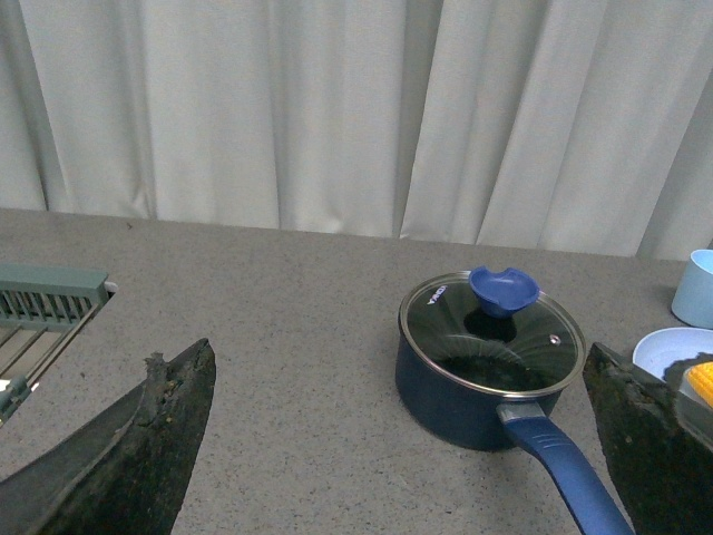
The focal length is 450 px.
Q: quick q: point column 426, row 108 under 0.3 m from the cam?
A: nope
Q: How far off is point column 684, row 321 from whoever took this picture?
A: 0.590 m
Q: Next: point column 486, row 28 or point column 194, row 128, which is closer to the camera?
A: point column 486, row 28
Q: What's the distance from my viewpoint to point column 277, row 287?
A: 0.596 m
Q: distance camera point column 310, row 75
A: 0.600 m
